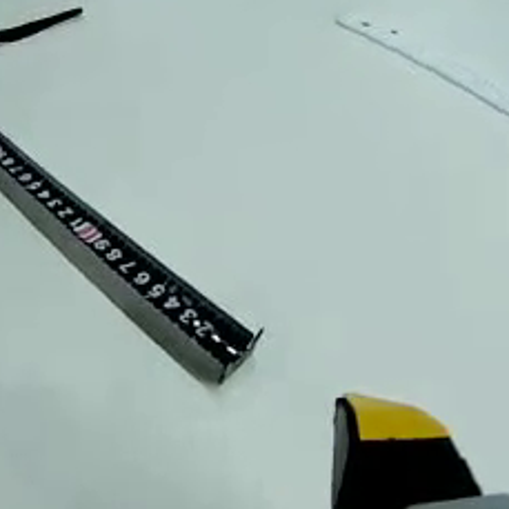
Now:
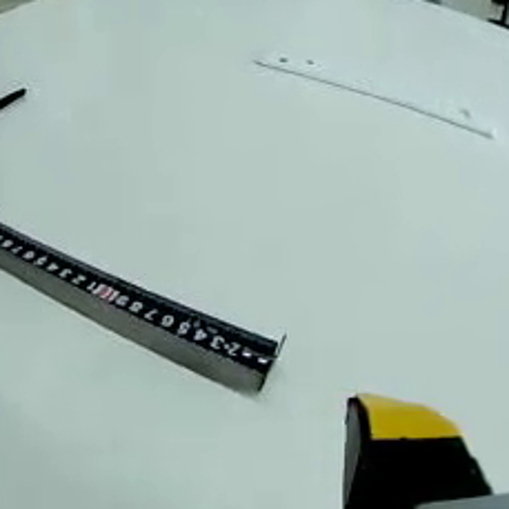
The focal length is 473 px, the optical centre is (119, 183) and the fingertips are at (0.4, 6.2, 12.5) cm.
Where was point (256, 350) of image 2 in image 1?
[228, 336]
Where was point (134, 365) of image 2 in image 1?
[96, 318]
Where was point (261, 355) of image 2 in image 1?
[231, 344]
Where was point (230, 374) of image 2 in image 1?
[193, 357]
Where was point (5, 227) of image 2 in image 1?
[11, 145]
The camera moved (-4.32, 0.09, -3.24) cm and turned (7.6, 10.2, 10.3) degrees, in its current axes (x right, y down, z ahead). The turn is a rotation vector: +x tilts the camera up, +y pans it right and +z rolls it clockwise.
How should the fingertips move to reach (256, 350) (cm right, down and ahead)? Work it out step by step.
Same point in image 1: (228, 336)
Lens distortion: large, but it mostly cancels out here
With the camera's turn undone = (228, 336) rotated by (-7.6, -10.2, -10.3) degrees = (177, 387)
Disparity in x = 177 − 256 = -79 px
Pixels from centre = 177 − 119 = 58 px
Depth = (focal length × move right − pixels from centre × move ahead) / disparity = (473 × (-4.32) − 58 × (-3.24)) / (-79) = (-2043.36 − (-187.92)) / (-79) = -1855.44 / (-79) = 23.5 cm
Right of the camera ≈ 7.3 cm
Down from the camera ≈ 8.9 cm
From the fingertips = (right, down, depth) − fingertips = (7.3, 8.9, 23.5) − (0.4, 6.2, 12.5) = (6.9, 2.7, 11.0) cm
Would closing now pinch that exact spot? no
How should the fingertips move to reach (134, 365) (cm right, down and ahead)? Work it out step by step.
Same point in image 1: (96, 318)
Lens distortion: small
With the camera's turn undone = (96, 318) rotated by (-7.6, -10.2, -10.3) degrees = (40, 402)
Disparity in x = 40 − 134 = -94 px
Pixels from centre = 40 − 119 = -79 px
Depth = (focal length × move right − pixels from centre × move ahead) / disparity = (473 × (-4.32) − (-79) × (-3.24)) / (-94) = (-2043.36 − 255.96) / (-94) = -2299.32 / (-94) = 24.5 cm
Right of the camera ≈ 0.8 cm
Down from the camera ≈ 10.0 cm
From the fingertips = (right, down, depth) − fingertips = (0.8, 10.0, 24.5) − (0.4, 6.2, 12.5) = (0.4, 3.8, 12.0) cm
Would closing now pinch that exact spot? no
